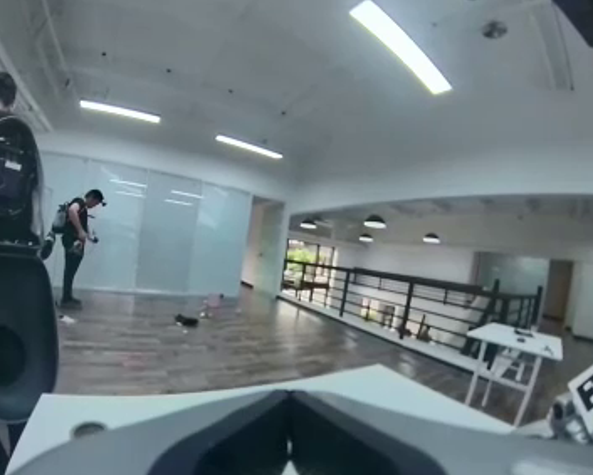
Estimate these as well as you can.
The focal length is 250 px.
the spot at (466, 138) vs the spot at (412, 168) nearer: the spot at (466, 138)
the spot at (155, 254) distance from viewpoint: 4.12 m
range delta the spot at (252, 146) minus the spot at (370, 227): -1.32 m
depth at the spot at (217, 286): 4.72 m
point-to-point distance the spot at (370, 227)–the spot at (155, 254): 4.25 m
